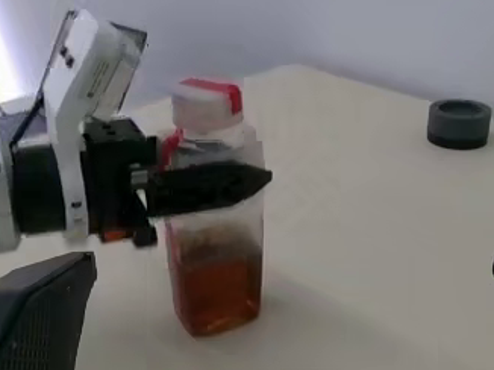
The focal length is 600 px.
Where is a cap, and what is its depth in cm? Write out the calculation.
Location: (208, 106)
Opposite edges: (173, 106), (241, 106)
Size in pixels = 241 - 173 = 68 px
Real size ≈ 3.6 cm
Depth = focal length * real size / size in pixels = 600 * 3.6 / 68 = 31.8 cm
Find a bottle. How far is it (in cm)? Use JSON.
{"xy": [215, 247], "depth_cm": 34.6}
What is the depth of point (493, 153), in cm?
59.9
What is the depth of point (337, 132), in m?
0.67
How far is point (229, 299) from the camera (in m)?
0.37
